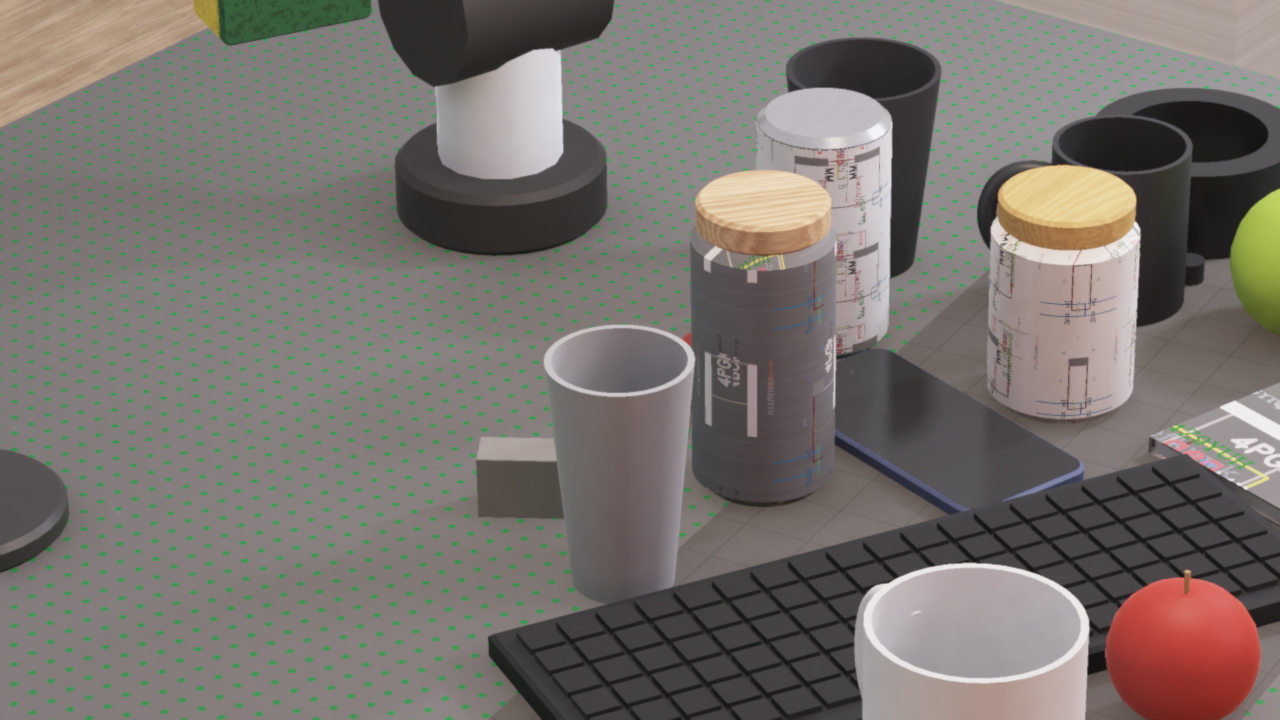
Operator: Give me the range from the camera to the spot at pixel (726, 391). [metres]
Robot: 1.88 m
Operator: Give me the range from the camera to the mug @ (971, 642). [metres]
Robot: 1.67 m
Operator: Give me the range from the camera to the phone @ (939, 436). [metres]
Robot: 1.95 m
Operator: Give me the range from the camera to the cup @ (620, 454). [metres]
Robot: 1.79 m
Operator: Give me the range from the camera to the keyboard @ (813, 598). [metres]
Robot: 1.81 m
Operator: Give me the range from the camera to the spot at pixel (783, 122). [metres]
Robot: 2.00 m
Operator: What's the spatial distance between the spot at pixel (34, 245) and the mug @ (971, 642) in metres?
Robot: 0.69 m
Operator: Quick one: depth of the spot at pixel (1230, 599) in metres?
Robot: 1.73 m
